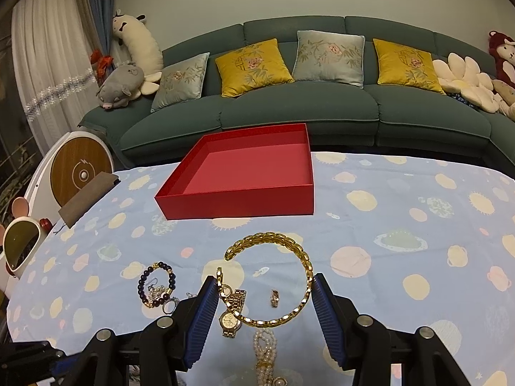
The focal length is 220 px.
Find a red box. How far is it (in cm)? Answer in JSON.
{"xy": [246, 172], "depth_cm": 41.2}
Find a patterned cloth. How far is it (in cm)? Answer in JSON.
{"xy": [440, 245], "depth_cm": 21.7}
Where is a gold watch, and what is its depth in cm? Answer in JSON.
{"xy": [230, 322], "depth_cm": 20.0}
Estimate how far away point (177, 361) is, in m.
0.06
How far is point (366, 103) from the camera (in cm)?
76.1
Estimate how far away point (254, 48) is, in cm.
104.8
